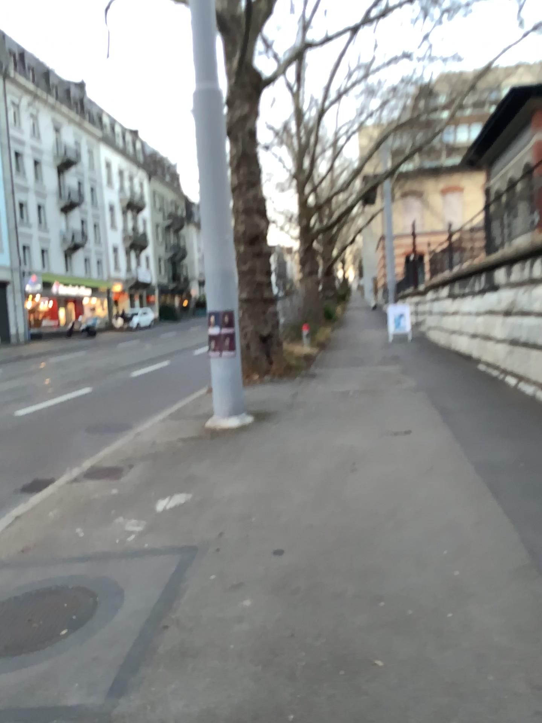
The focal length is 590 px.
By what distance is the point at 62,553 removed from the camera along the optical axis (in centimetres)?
402

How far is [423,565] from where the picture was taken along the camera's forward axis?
11.1 feet

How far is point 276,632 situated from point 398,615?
1.95 feet

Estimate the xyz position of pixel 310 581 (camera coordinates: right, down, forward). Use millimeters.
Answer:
(226, 1268, 3303)

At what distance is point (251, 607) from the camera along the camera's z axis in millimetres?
3088

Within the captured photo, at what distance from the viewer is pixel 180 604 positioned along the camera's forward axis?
3.20 meters

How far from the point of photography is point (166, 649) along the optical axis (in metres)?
2.78

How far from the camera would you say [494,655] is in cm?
252

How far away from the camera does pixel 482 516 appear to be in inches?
156

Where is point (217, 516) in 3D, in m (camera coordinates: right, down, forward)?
(-0.39, 1.22, 4.43)

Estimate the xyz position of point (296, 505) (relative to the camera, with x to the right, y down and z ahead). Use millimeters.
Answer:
(202, 1153, 4512)

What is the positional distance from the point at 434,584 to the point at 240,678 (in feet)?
3.93

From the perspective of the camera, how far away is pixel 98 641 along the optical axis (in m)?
2.93

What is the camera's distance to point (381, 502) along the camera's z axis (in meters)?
4.39
